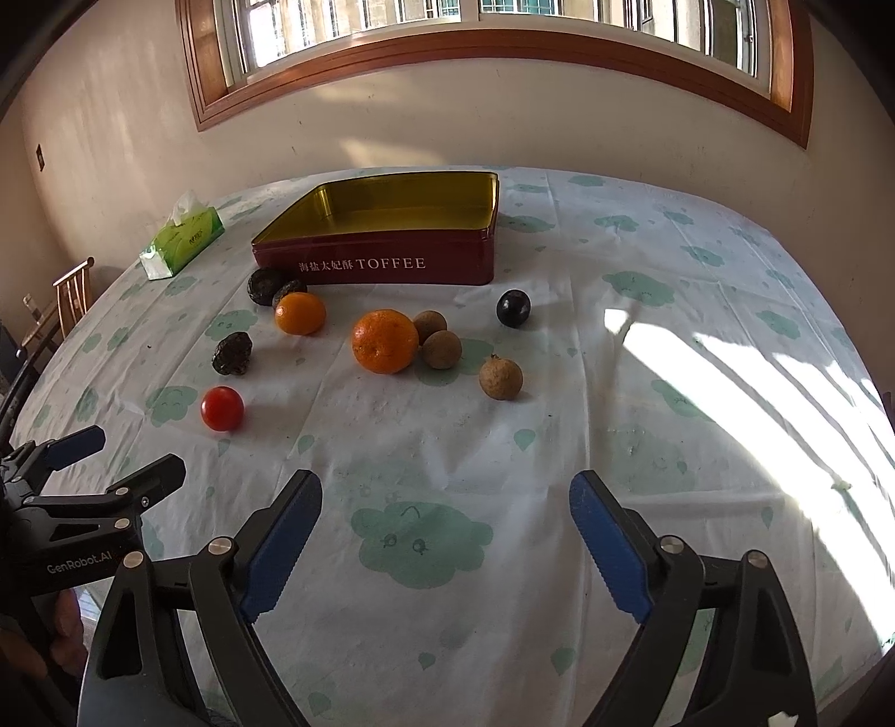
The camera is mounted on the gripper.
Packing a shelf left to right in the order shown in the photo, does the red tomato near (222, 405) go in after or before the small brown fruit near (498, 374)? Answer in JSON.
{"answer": "before"}
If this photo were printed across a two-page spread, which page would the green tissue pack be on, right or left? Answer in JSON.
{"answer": "left"}
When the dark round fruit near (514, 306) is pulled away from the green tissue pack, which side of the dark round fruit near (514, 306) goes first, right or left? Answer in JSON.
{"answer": "right"}
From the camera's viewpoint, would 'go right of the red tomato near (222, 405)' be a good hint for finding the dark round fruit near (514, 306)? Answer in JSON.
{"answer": "yes"}
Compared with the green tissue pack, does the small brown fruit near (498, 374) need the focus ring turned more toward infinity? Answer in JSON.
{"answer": "no"}
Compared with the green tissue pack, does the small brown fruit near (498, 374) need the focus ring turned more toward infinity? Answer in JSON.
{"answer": "no"}
